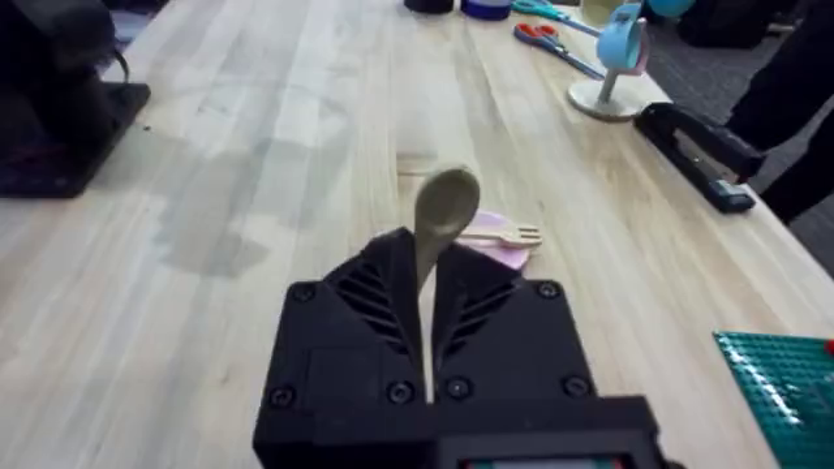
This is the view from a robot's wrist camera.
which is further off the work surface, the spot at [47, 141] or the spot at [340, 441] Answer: the spot at [340, 441]
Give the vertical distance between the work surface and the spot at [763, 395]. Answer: 0.000 m
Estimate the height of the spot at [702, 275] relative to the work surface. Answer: 0.000 m
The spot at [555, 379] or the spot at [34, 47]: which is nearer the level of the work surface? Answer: the spot at [34, 47]
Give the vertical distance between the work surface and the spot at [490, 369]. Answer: 0.213 m
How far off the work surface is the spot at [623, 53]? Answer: 0.099 m
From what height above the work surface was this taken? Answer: 0.297 m
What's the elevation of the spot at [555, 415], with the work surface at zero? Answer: 0.221 m
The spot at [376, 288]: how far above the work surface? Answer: 0.200 m
